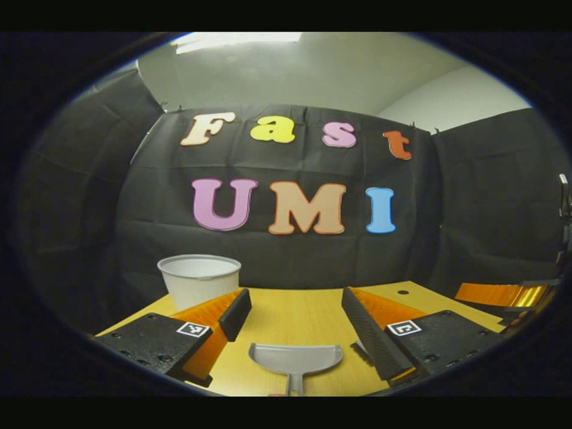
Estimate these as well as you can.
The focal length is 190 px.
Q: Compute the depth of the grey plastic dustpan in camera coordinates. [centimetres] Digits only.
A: 21.2
